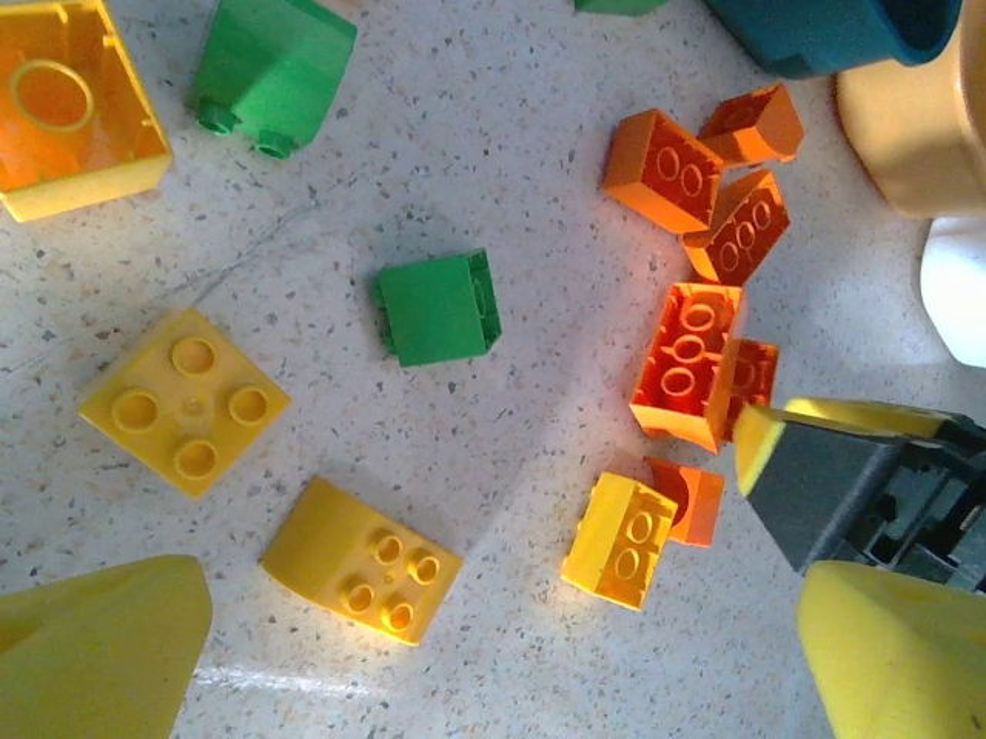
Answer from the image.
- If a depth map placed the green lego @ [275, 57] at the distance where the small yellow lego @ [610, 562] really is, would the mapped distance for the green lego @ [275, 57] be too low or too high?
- too high
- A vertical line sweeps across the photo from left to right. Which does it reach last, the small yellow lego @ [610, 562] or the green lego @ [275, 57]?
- the small yellow lego
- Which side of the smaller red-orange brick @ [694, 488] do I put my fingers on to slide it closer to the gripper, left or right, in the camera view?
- right
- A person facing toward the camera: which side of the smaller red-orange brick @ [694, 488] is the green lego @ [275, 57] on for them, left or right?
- right
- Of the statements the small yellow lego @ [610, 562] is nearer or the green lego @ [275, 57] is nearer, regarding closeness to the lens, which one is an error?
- the small yellow lego is nearer
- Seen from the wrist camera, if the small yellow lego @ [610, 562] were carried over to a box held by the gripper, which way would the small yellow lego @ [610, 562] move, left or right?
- left
